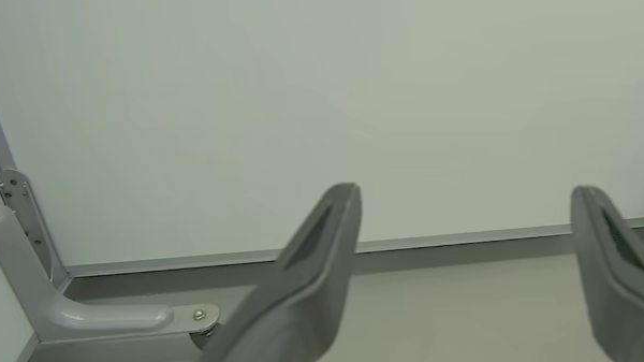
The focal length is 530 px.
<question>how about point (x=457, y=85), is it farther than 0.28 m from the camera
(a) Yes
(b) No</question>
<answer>a</answer>
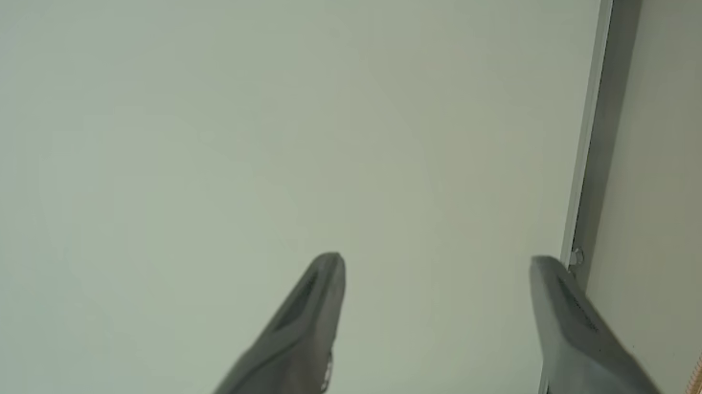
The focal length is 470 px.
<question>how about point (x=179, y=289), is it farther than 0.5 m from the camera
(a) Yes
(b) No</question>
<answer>a</answer>
